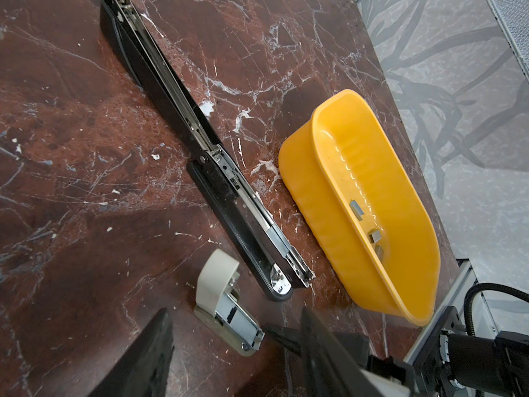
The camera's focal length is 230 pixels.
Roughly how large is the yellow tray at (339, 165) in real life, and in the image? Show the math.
True size ≈ 22.9 cm
Edge pixels: (311, 117), (427, 321)
Size in the image = √((427 − 311)² + (321 − 117)²) = 235 px
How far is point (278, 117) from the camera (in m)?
0.305
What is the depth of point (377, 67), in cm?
58.2
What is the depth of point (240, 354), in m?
0.191
